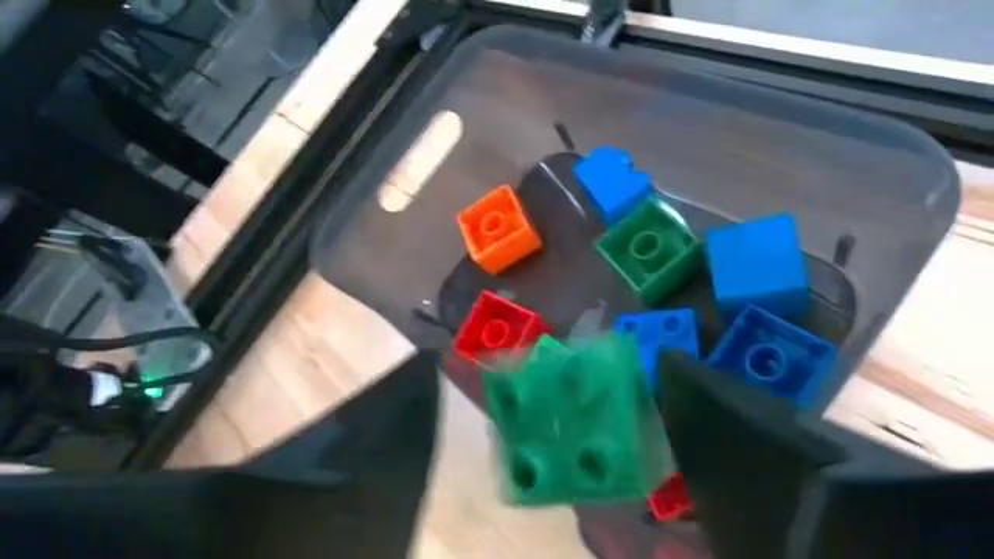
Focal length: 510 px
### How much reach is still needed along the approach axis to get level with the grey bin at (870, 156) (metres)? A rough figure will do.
Projected onto the approach axis, the distance from the fingertips to the grey bin at (870, 156) comes to 0.12 metres.

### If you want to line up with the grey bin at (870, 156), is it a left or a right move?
To center on the grey bin at (870, 156), the arm must translate right.

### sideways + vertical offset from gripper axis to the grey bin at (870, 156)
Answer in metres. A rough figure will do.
To line the gripper up with the grey bin at (870, 156) in its own frame, it should move 0.14 metres right and 0.03 metres up.

